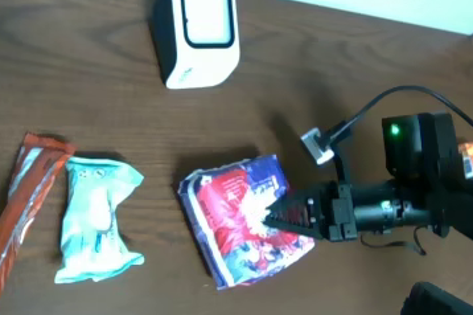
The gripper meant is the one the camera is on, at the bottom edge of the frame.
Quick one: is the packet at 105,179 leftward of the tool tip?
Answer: Yes
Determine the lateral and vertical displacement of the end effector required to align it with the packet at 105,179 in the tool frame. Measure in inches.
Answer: Left 3.5 inches, then down 5.3 inches
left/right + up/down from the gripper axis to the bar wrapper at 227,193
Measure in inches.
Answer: Right 1.4 inches, then down 6.6 inches
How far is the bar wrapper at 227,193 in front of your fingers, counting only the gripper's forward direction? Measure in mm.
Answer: 320 millimetres
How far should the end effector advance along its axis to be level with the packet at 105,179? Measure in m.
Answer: 0.294 metres
